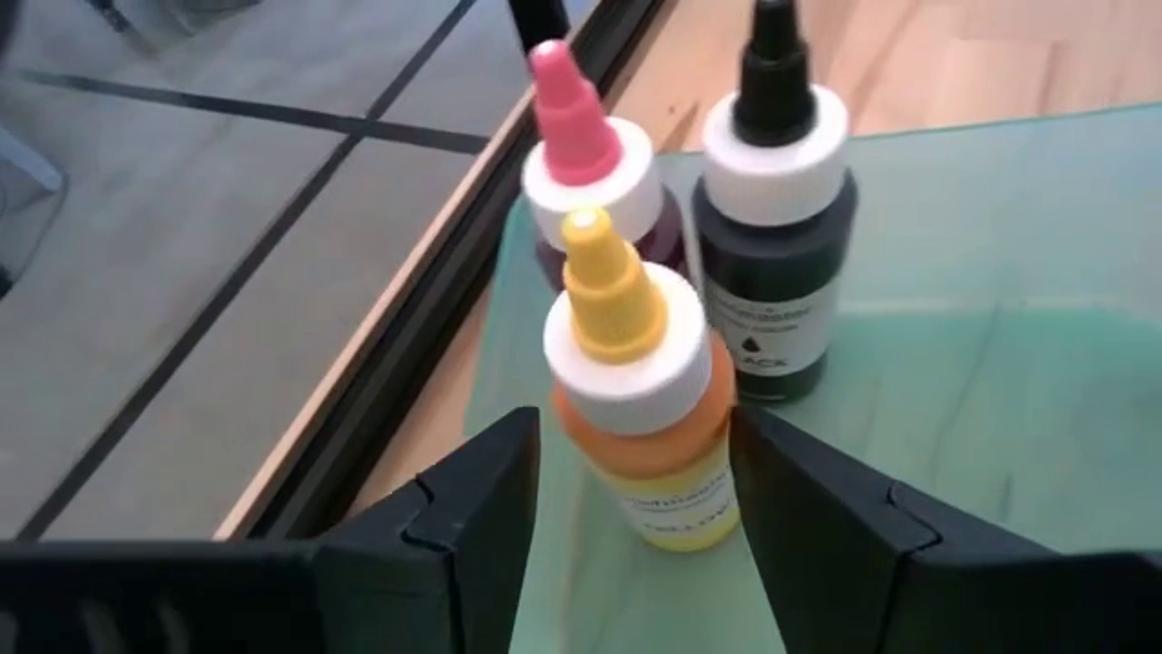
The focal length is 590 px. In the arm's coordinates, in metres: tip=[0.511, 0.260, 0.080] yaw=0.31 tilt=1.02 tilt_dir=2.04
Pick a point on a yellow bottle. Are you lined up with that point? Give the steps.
Yellow bottle: at (636, 353)
Going straight down, the gripper lands at: (639, 435)
Offset right in the image ≈ 0.004 m
Offset up in the image ≈ 0.003 m
Image right, in the arm's axes = (cos(yaw), sin(yaw)) = (cos(0.31), sin(0.31)) = (0.952, 0.305)
Image up, in the arm's axes = (-sin(yaw), cos(yaw)) = (-0.305, 0.952)
Move = offset right × image right + offset up × image up = 0.004 × (0.952, 0.305) + 0.003 × (-0.305, 0.952) = (0.003, 0.004) m
Goal = tip + move = (0.511, 0.260) + (0.003, 0.004) = (0.514, 0.264) m
Length of the move = √(0.003² + 0.004²) = 0.005 m
Lined up (within 0.02 m)? 0.005 < 0.02, so yes
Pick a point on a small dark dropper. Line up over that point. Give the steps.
Small dark dropper: at (776, 100)
Going straight down, the gripper lands at: (639, 435)
Offset right in the image ≈ 0.033 m
Offset up in the image ≈ 0.041 m
Image right, in the arm's axes = (cos(yaw), sin(yaw)) = (cos(0.31), sin(0.31)) = (0.952, 0.305)
Image up, in the arm's axes = (-sin(yaw), cos(yaw)) = (-0.305, 0.952)
Move = offset right × image right + offset up × image up = 0.033 × (0.952, 0.305) + 0.041 × (-0.305, 0.952) = (0.019, 0.049) m
Goal = tip + move = (0.511, 0.260) + (0.019, 0.049) = (0.530, 0.309) m
Length of the move = √(0.019² + 0.049²) = 0.053 m
Lined up before the move (within 0.02 m)? 0.053 ≥ 0.02, so no
